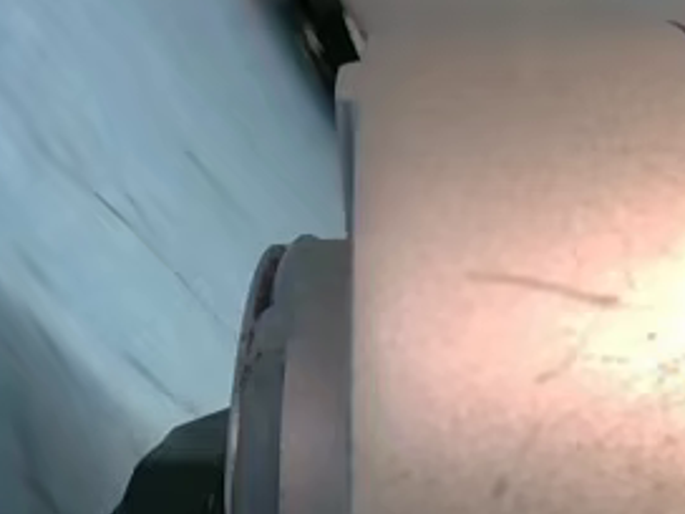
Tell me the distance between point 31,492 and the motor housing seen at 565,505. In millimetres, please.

About 77 millimetres.

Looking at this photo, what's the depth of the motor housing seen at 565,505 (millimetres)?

About 59 millimetres.

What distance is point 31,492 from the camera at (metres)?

About 0.12 metres.

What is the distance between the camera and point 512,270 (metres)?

About 0.07 metres.

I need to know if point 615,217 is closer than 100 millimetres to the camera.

Yes.

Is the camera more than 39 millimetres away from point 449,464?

Yes.

